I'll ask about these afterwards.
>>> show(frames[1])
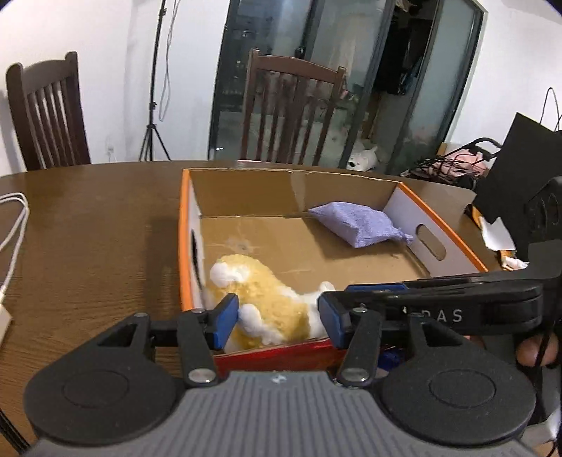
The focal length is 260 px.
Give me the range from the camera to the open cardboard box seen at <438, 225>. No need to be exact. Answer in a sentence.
The camera is 320 millimeters from the open cardboard box seen at <438, 225>.
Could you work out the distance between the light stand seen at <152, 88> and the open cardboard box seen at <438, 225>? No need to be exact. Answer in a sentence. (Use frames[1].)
It's about 1465 millimeters.
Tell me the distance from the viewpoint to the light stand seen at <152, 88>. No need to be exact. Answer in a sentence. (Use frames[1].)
The depth is 1144 millimeters.
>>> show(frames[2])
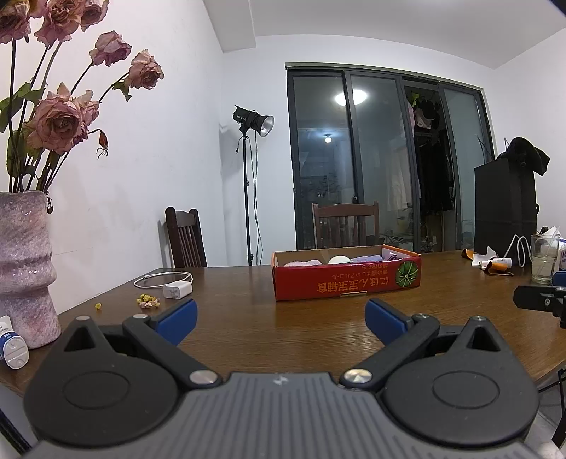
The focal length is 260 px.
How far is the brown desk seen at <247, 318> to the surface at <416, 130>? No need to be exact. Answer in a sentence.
The distance is about 3265 millimeters.
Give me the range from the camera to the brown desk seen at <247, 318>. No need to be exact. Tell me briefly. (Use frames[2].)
Roughly 433 millimeters.
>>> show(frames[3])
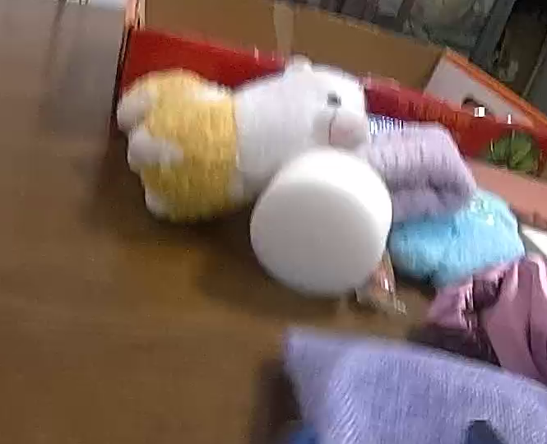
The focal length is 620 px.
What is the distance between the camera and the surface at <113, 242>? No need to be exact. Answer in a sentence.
It's 274 millimeters away.
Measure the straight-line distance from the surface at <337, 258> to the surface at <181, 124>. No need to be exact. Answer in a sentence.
It's about 95 millimeters.
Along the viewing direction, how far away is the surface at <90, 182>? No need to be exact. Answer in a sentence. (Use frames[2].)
It's 540 millimeters away.
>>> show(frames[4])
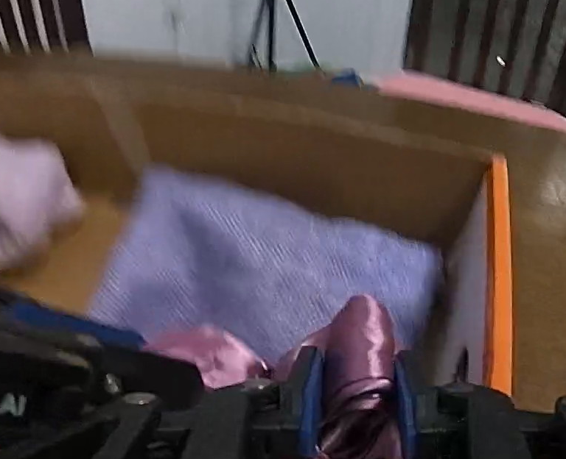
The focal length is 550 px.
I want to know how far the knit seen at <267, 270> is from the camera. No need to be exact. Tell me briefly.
Approximately 209 millimeters.
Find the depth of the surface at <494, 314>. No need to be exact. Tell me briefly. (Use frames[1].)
About 91 millimeters.
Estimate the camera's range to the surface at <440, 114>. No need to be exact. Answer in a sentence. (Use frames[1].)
It's 2042 millimeters away.
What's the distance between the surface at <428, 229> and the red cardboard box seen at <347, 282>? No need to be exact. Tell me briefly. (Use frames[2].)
Just about 2813 millimeters.
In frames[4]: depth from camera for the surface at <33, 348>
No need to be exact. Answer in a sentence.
The camera is 103 millimeters from the surface at <33, 348>.
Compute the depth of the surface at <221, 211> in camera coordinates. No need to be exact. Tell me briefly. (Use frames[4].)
Maybe 230 millimeters.
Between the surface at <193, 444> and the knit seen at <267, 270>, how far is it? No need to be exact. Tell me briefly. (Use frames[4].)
Straight line: 131 millimeters.
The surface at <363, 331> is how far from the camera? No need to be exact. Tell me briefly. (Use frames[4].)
Around 134 millimeters.
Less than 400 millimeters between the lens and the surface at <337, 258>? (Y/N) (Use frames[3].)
Y.
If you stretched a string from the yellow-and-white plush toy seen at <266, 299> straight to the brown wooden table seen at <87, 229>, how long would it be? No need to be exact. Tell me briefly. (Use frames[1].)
Looks like 255 millimeters.
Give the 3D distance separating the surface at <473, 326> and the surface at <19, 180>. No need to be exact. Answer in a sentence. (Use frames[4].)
The distance is about 211 millimeters.
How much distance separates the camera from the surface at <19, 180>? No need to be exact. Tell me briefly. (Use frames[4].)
Around 243 millimeters.
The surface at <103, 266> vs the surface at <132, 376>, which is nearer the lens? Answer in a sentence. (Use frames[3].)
I'd say the surface at <132, 376>.
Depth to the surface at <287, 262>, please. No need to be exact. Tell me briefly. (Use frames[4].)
Looks like 212 millimeters.
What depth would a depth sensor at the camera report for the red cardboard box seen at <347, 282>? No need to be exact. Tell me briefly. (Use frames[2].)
Looks like 520 millimeters.
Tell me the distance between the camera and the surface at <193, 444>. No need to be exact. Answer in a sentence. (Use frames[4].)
I'd estimate 80 millimeters.
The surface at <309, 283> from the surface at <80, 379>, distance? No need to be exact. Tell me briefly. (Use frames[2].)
Around 488 millimeters.
